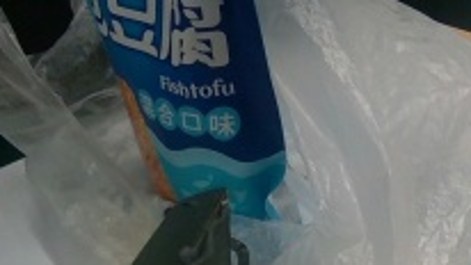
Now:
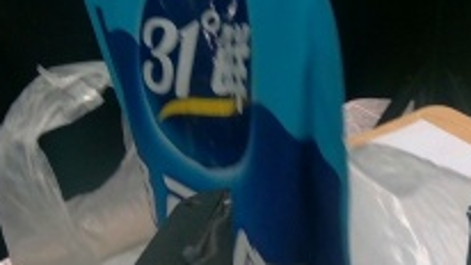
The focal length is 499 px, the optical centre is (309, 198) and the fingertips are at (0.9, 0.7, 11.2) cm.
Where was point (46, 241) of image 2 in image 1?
[12, 90]
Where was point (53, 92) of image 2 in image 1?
out of view
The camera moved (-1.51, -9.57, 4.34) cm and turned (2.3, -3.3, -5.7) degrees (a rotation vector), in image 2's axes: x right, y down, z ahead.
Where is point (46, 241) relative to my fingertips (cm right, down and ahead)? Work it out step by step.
Match in image 1: (12, 90)
Lens distortion: small
Corrected for the turn = (12, 90) rotated by (-2.3, 3.3, 5.7) degrees = (63, 87)
Parallax in y = 87 − 241 = -154 px
Pixels from centre = 87 − 198 = -111 px
Depth = (focal length × move down − pixels from centre × move ahead) ÷ parallax = (499 × (-9.57) − (-111) × 4.34) ÷ (-154) = (-4775.43 − (-481.74)) ÷ (-154) = -4293.69 ÷ (-154) = 27.9 cm
Right of the camera = (x − centre x) × depth ÷ focal length = (46 − 309) × 27.9 ÷ 499 = -14.7 cm
Down from the camera = (y − centre y) × depth ÷ focal length = (241 − 198) × 27.9 ÷ 499 = 2.4 cm
Offset = (right, down, depth) − fingertips = (-14.7, 2.4, 27.9) − (0.9, 0.7, 11.2) = (-15.6, 1.7, 16.7) cm
Between the fingers? no
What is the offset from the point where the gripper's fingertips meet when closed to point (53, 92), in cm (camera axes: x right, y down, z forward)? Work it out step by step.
Match in image 1: out of view, so can't triangulate
Estimated depth ≈ 27.5 cm
Right of the camera = (x − centre x) × depth ÷ focal length = (53 − 309) × 27.5 ÷ 499 = -14.1 cm
Down from the camera = (y − centre y) × depth ÷ focal length = (92 − 198) × 27.5 ÷ 499 = -5.8 cm
Offset = (right, down, depth) − fingertips = (-14.1, -5.8, 27.5) − (0.9, 0.7, 11.2) = (-15.0, -6.5, 16.3) cm
Between the fingers? no
